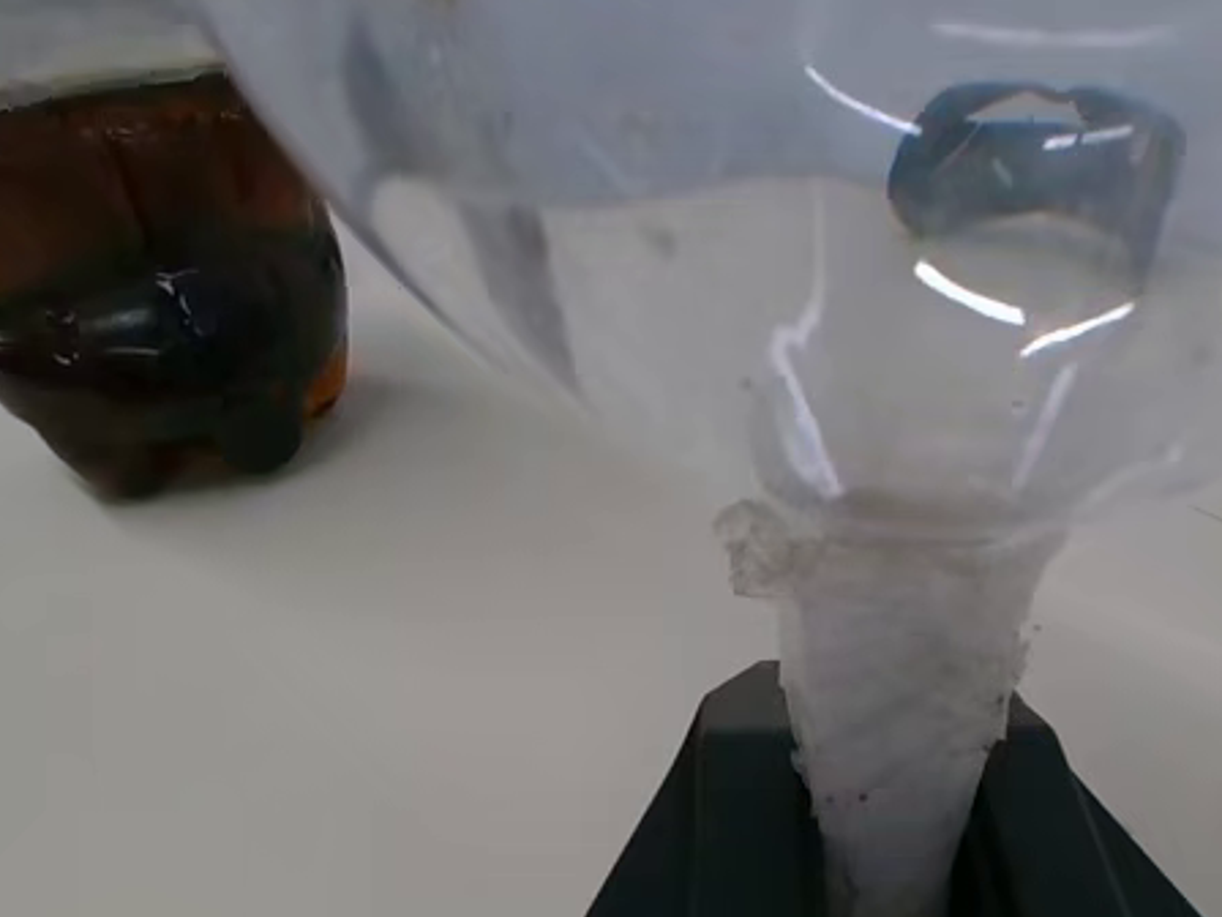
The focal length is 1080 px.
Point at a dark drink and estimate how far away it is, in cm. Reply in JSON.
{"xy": [115, 249], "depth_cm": 17.9}
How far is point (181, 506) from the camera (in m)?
0.22
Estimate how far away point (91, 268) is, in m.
0.18
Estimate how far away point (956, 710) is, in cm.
6.6
